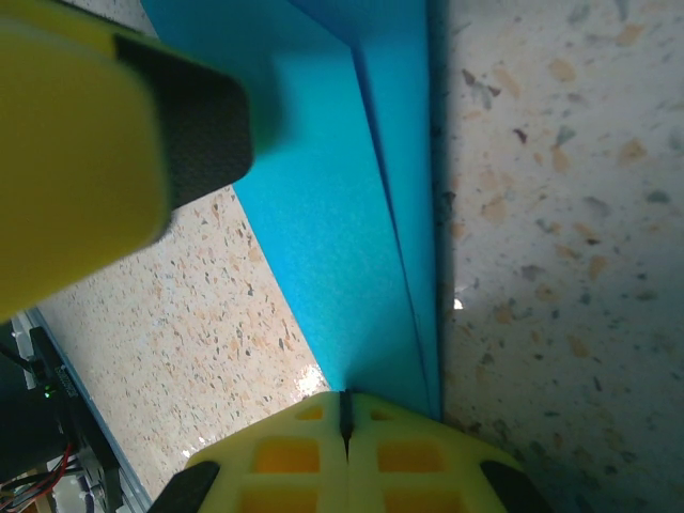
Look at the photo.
Question: Are the camera and pixel x=10, y=252 separated by more than 8 centimeters? (yes/no)
Answer: no

Question: How far does the camera sit from the bare tabletop at x=557, y=267 in cm?
Answer: 5.7

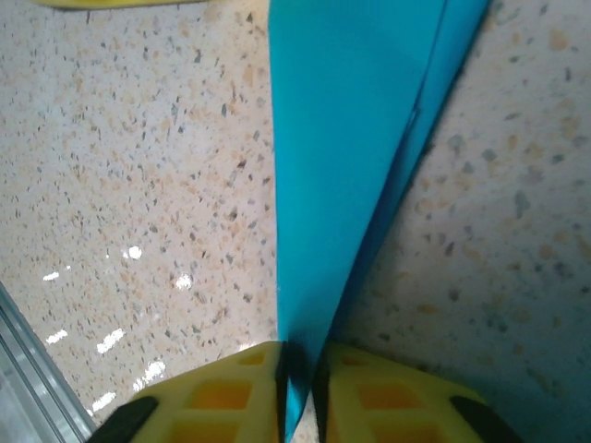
Question: Are the camera and the plane at x=351, y=138 separated by more than 3 centimeters? (yes/no)
Answer: yes

Question: How far does the camera sit from pixel x=177, y=233 in cm?
Answer: 11.8

